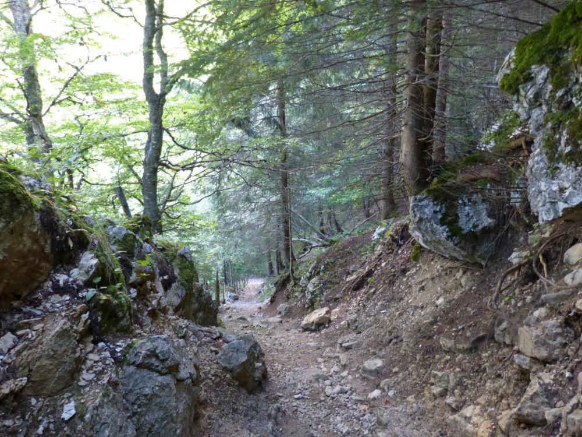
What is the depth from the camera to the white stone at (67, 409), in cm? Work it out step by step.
Edge pixels: (68, 402), (68, 420)
True span parallel to the image plane ~ 14.1 cm
Span in pixels = 420 - 402 = 18 px
Focal length ~ 330 px
Depth = focal length * true span / span in pixels = 330 * 14.1 / 18 = 258.5 cm
